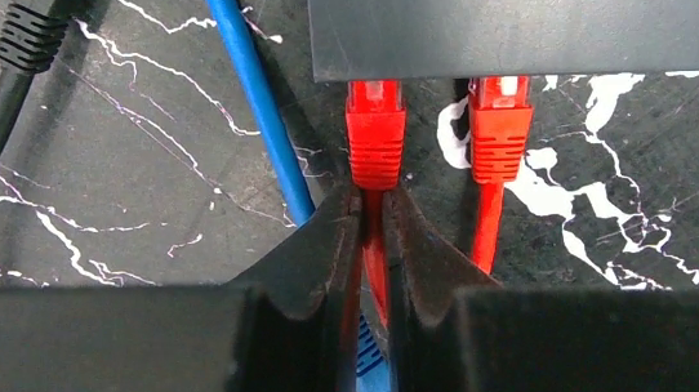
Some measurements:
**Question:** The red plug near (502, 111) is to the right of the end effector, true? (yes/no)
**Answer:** yes

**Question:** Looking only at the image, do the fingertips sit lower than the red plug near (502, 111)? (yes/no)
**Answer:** yes

